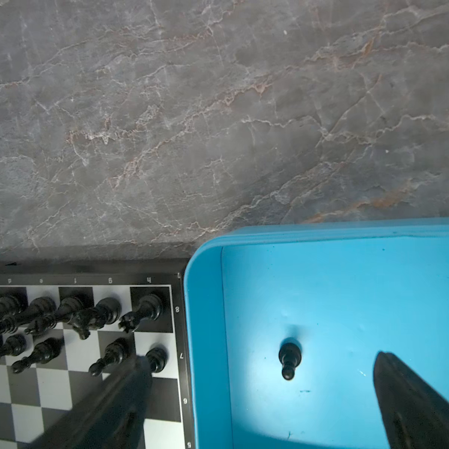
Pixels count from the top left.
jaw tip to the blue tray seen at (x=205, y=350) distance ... 6 cm
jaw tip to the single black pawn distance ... 8 cm
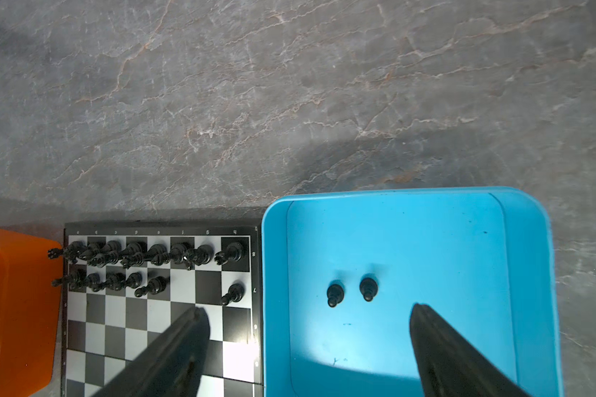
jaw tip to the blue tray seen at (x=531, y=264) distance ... 15 cm
